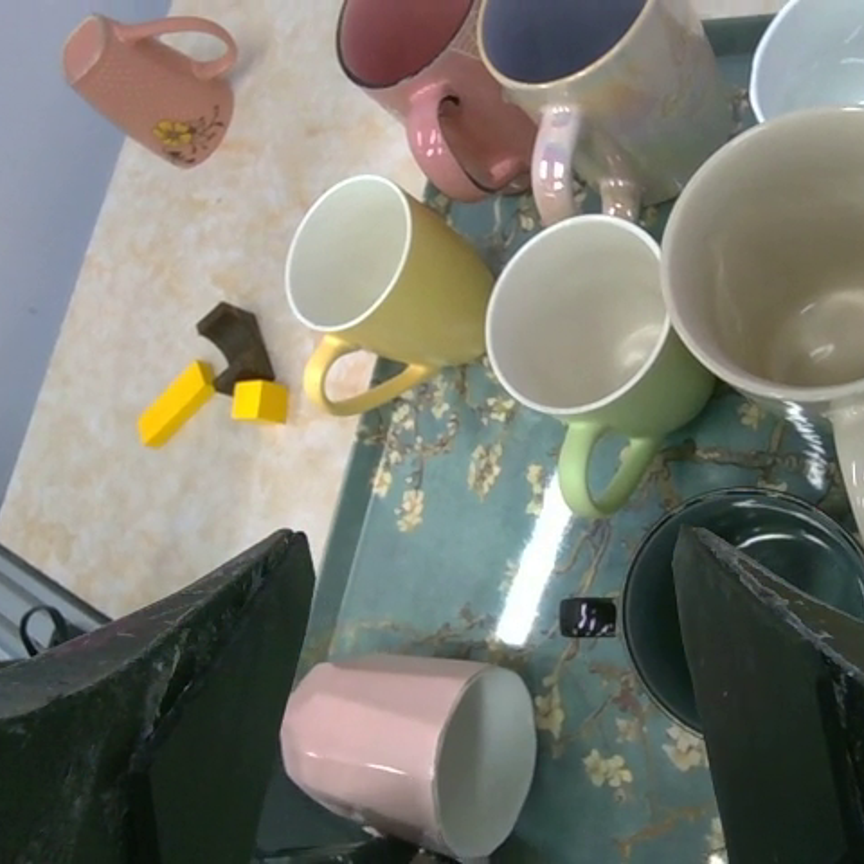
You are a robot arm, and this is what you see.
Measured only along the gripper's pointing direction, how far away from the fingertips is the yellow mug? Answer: roughly 264 millimetres
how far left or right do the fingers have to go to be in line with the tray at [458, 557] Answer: left 27 millimetres
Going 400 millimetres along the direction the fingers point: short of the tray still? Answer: no
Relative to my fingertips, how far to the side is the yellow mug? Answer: left 67 millimetres
